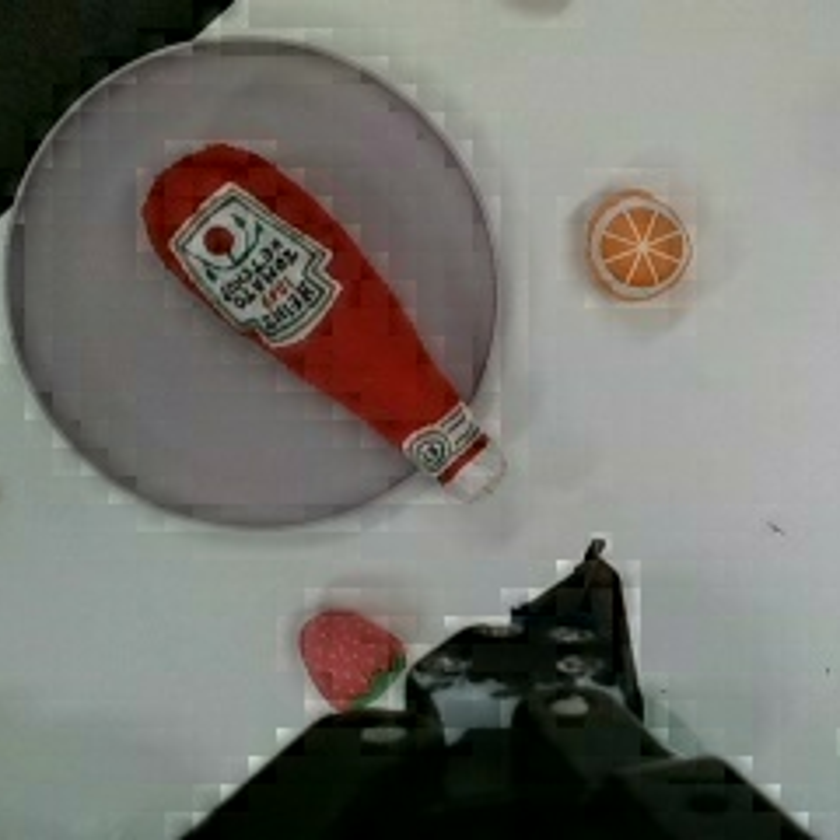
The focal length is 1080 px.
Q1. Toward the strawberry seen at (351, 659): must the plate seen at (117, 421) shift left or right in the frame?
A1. right

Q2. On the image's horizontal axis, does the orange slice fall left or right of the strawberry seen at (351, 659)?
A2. right

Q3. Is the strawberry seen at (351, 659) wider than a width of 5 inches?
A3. no

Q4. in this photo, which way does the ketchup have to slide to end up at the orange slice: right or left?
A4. right

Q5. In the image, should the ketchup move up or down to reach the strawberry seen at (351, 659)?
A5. down

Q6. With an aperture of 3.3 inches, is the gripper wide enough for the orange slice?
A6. yes

